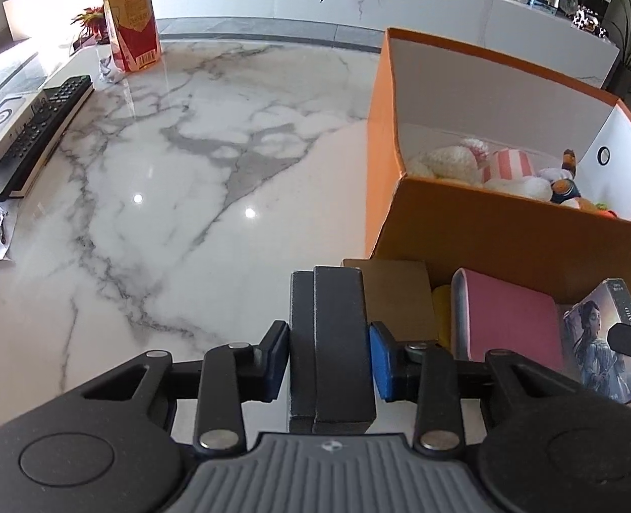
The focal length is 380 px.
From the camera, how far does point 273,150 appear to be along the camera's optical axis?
36.6cm

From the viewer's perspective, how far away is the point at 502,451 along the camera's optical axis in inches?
2.11

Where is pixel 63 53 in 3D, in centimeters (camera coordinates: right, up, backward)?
(-127.4, 98.6, -135.3)

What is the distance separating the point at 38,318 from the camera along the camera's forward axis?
0.815ft

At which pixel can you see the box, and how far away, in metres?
(532, 230), 0.211 metres

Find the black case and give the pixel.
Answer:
(332,342)

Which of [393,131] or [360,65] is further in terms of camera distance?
[360,65]

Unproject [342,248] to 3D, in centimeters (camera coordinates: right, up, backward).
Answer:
(2.2, 0.7, -30.6)

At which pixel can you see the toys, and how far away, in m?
(506, 170), 0.282 m

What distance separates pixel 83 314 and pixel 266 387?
9.00 inches

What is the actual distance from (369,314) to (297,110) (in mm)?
277

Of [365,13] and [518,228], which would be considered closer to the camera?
[518,228]

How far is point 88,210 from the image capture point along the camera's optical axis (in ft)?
1.020

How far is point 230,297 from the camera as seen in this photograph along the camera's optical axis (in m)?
0.276

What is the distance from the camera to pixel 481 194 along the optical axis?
19.2 centimetres

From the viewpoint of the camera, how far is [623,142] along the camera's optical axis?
0.308 m

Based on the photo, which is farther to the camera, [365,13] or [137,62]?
[365,13]

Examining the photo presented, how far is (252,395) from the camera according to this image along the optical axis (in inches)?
4.09

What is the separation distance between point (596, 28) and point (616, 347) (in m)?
1.956

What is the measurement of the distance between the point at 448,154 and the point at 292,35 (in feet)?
4.689
